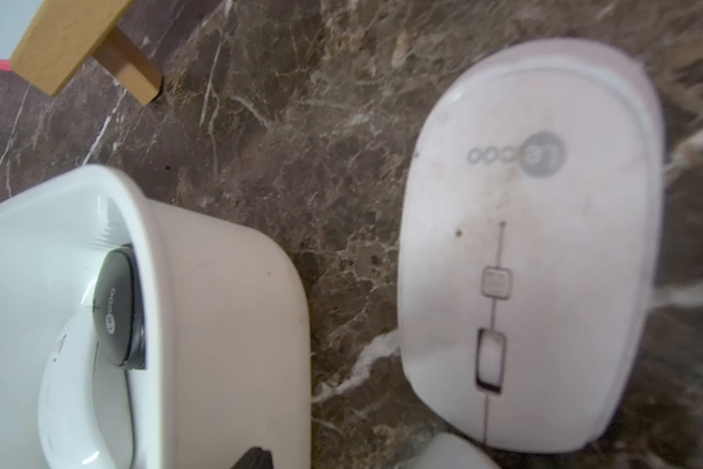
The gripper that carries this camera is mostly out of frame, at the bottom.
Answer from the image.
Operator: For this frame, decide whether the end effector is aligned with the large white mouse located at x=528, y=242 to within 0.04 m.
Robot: No.
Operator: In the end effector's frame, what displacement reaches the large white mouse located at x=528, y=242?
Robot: Right 0.029 m, up 0.061 m, forward 0.006 m.
